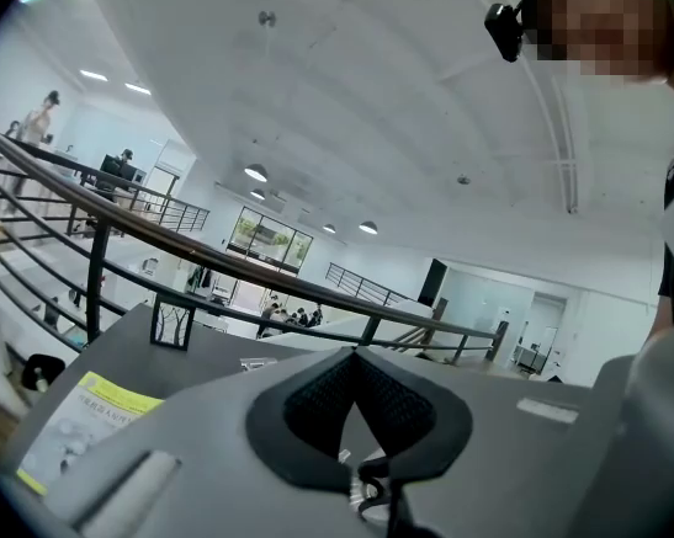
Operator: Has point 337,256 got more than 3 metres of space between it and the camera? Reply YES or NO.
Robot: YES
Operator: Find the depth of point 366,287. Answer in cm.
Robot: 627.9 centimetres
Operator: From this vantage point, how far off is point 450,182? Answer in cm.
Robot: 337.2 centimetres
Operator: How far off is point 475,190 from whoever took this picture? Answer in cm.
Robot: 316.3 centimetres
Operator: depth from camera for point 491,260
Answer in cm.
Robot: 326.4 centimetres
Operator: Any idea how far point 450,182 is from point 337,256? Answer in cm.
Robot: 498.5 centimetres
